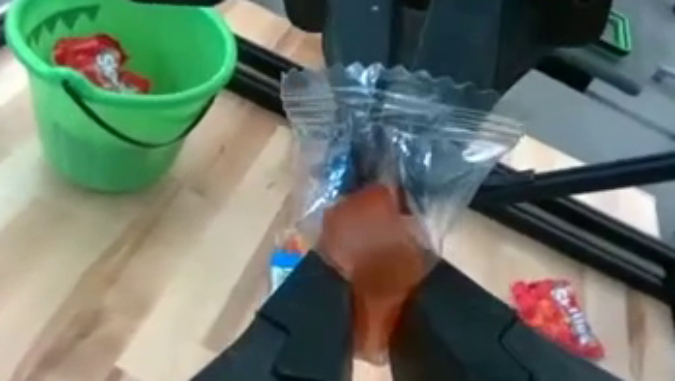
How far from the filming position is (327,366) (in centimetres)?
6.4

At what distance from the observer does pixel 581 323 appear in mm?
590

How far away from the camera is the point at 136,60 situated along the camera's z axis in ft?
1.773

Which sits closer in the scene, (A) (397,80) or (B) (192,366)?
(A) (397,80)

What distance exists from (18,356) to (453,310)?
0.409 m

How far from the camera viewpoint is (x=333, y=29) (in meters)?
0.104

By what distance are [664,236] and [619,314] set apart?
170mm

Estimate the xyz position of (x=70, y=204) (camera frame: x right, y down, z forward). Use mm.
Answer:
(-216, 11, 499)

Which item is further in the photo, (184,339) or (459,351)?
(184,339)

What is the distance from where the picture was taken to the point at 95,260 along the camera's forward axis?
0.475 metres

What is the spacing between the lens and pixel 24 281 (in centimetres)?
44.2

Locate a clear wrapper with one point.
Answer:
(366, 242)

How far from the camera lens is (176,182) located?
0.552m

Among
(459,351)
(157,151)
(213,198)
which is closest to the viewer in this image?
(459,351)

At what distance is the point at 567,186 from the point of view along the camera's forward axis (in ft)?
2.038

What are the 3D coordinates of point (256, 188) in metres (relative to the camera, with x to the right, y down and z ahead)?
(-0.076, -0.002, 0.581)

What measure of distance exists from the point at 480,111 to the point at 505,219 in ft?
1.927

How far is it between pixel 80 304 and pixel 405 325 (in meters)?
0.415
